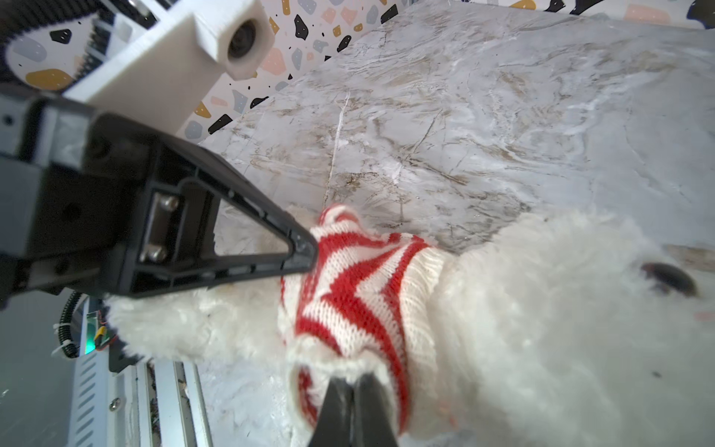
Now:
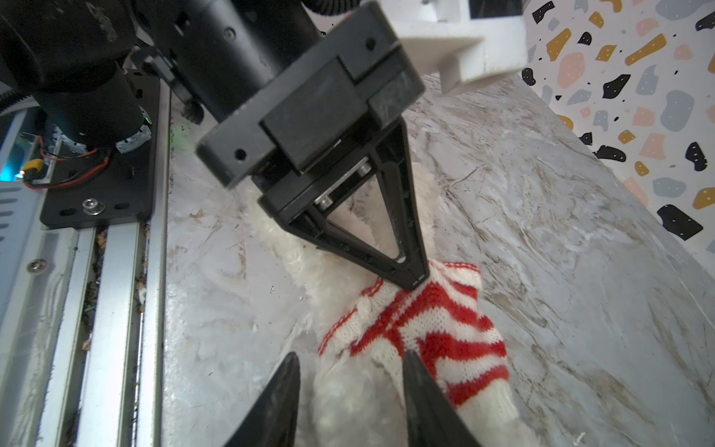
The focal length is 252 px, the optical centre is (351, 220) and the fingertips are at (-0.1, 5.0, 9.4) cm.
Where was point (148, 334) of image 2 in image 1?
[196, 421]
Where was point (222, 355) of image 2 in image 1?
[253, 415]
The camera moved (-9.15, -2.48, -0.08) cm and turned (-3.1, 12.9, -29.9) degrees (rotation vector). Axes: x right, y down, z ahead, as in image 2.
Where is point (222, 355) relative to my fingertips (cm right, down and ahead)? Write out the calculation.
Same point in image 1: (253, 415)
Lens distortion: small
Corrected for the turn = (253, 415) rotated by (3.1, -12.9, 29.9) degrees = (90, 326)
Disparity in x = 90 − 222 = -132 px
Pixels from centre = 90 − 351 = -261 px
Depth = (focal length × move right − pixels from centre × move ahead) / disparity = (252 × (-9.15) − (-261) × (-0.08)) / (-132) = (-2305.8 − 20.88) / (-132) = -2326.68 / (-132) = 17.6 cm
Right of the camera ≈ -9.0 cm
Down from the camera ≈ 8.8 cm
From the fingertips = (right, down, depth) − fingertips = (-9.0, 8.8, 17.6) − (-0.1, 5.0, 9.4) = (-8.9, 3.8, 8.2) cm
Between the fingers? no
